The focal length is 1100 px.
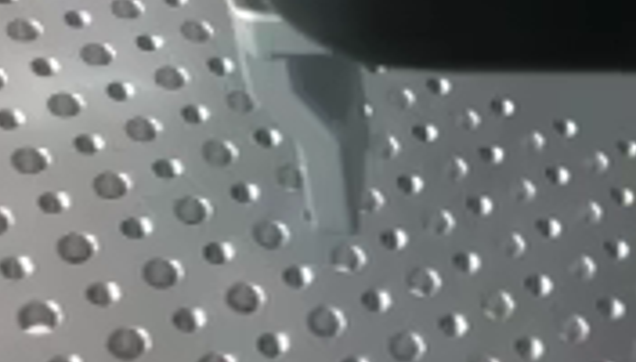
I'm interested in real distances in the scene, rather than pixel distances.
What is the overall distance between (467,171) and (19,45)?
124mm

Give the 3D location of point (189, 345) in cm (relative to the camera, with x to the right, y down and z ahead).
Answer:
(-2.8, 3.7, 25.6)

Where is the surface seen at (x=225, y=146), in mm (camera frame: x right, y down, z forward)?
(-24, -9, 295)

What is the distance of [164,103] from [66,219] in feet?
0.146

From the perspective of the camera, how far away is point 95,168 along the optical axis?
0.282 meters

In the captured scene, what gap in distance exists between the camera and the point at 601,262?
28.9 centimetres

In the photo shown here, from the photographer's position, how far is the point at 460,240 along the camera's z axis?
0.938 feet

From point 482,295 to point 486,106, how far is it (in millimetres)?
66

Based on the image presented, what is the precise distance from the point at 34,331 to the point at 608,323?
13.8 cm

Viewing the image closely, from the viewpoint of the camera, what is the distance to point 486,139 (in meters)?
0.310

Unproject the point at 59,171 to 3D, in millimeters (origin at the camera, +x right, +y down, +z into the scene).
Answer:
(-62, -2, 280)

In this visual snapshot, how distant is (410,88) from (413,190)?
0.034 metres

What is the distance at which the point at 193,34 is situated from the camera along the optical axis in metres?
0.320

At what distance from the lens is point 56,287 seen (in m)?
0.260

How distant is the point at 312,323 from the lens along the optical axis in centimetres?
26.6

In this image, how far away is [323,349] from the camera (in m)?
0.260

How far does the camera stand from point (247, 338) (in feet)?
0.849

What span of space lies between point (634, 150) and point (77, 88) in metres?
0.158
